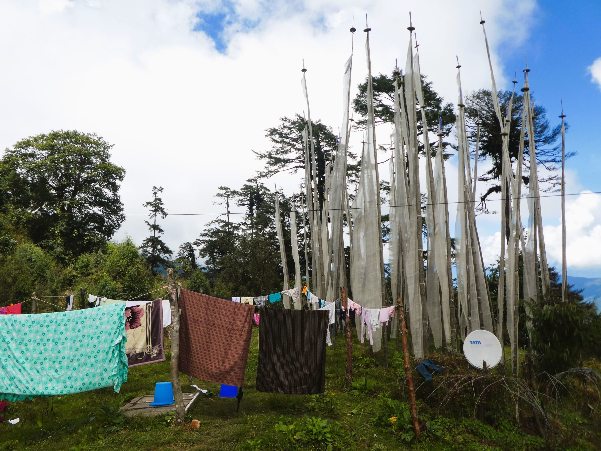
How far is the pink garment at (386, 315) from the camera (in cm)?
617.2
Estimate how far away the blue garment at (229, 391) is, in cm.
593.0
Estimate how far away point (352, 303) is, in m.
6.574
